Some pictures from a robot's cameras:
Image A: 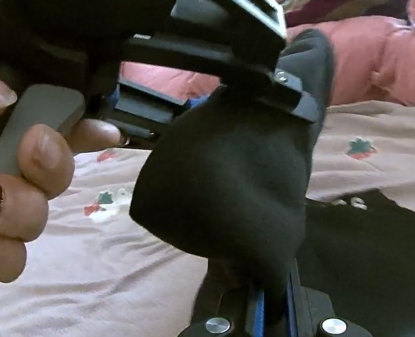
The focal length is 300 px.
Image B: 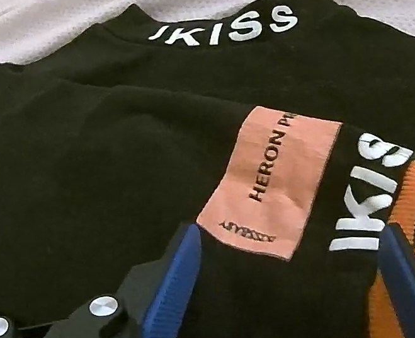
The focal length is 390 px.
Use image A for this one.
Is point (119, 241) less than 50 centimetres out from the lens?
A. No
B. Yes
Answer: B.
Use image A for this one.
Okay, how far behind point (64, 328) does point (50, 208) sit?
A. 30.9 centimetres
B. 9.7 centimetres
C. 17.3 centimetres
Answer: A.
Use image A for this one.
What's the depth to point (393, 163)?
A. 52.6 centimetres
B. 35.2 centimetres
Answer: B.
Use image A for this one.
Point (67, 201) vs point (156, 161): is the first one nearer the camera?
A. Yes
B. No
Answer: B.
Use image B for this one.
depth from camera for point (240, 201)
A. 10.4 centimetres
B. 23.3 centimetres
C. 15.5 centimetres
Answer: C.
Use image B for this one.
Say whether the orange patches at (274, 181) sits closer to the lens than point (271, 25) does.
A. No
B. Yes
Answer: B.
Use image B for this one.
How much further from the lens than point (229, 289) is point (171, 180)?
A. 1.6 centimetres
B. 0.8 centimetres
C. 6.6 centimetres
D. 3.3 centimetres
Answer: D.
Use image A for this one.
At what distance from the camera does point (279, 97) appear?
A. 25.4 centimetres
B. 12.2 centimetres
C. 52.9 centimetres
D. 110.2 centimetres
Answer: B.
